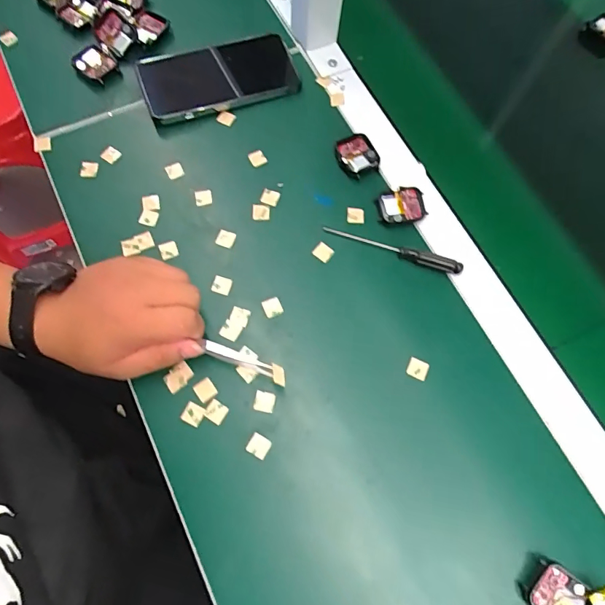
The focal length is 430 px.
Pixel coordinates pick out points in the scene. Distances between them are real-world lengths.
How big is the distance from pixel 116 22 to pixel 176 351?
1.230 feet

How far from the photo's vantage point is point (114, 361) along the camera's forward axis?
1.055 ft

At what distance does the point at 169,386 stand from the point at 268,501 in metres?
0.12

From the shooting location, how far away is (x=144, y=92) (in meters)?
0.45

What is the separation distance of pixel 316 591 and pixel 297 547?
34mm

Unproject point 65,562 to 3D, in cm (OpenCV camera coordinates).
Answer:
(-17.4, 19.1, 31.4)

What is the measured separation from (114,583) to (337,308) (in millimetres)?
309

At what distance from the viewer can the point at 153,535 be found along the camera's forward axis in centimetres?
43.4

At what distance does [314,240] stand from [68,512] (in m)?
0.30

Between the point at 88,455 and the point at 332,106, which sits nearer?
the point at 88,455

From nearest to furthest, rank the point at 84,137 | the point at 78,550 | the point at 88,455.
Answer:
the point at 78,550 < the point at 88,455 < the point at 84,137

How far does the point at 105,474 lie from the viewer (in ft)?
1.28

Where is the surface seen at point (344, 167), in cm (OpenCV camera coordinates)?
(4.2, -13.7, 43.1)

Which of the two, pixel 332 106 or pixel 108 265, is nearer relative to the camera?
pixel 108 265

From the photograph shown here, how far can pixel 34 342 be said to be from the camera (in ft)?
1.10

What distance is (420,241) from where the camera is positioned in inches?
16.04

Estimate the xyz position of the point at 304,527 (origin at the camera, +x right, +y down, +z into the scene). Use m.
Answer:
(0.001, 0.181, 0.342)

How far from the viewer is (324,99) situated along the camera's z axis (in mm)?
470

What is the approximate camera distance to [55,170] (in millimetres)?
424

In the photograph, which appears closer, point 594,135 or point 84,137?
point 84,137

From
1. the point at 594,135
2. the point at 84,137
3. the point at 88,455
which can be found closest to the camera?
the point at 88,455

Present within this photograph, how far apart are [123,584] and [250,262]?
0.31 meters

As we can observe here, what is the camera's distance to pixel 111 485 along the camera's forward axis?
398mm
